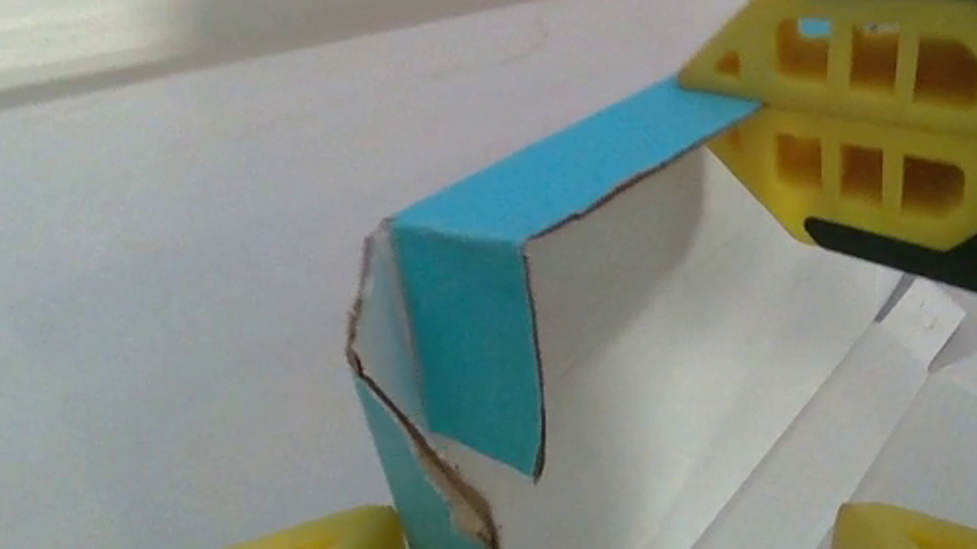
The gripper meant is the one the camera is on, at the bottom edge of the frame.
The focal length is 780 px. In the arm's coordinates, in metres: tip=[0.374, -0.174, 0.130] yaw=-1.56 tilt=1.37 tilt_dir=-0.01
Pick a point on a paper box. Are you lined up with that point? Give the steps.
Paper box: at (467, 296)
Going straight down, the gripper lands: below the image
Offset right in the image: about -0.021 m
Offset up in the image: about 0.020 m
Image right, in the arm's axes = (cos(yaw), sin(yaw)) = (cos(-1.56), sin(-1.56)) = (0.011, -1.000)
Image up, in the arm's axes = (-sin(yaw), cos(yaw)) = (1.000, 0.011)
Move = offset right * image right + offset up * image up = -0.021 * (0.011, -1.000) + 0.020 * (1.000, 0.011) = (0.020, 0.021) m
Target = tip + move = (0.374, -0.174) + (0.020, 0.021) = (0.394, -0.153) m
Distance to move = sqrt(0.020^2 + 0.021^2) = 0.029 m
Lined up (within 0.02 m)? 0.029 >= 0.02, so no
